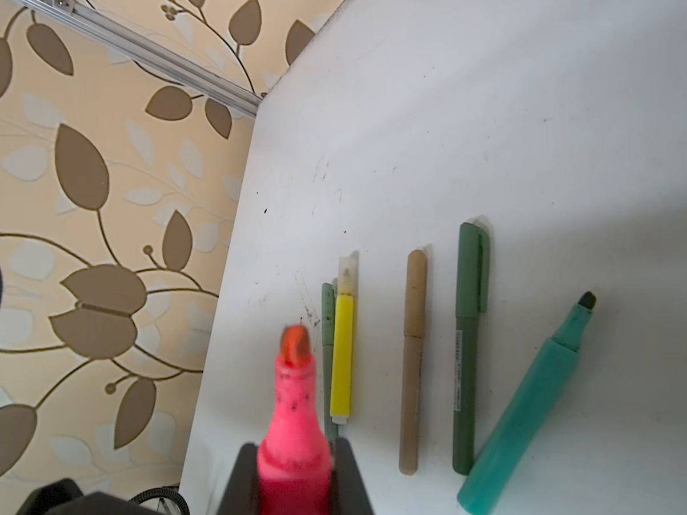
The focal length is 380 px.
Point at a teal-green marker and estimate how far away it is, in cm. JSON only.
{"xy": [539, 390], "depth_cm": 18.7}
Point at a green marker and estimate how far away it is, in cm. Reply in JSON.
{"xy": [326, 288], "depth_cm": 36.9}
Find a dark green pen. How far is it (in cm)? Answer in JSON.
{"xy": [470, 305], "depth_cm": 23.1}
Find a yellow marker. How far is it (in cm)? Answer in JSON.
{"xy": [349, 264], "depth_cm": 35.7}
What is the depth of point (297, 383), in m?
0.07
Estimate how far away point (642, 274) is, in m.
0.17
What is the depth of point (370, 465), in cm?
27.0
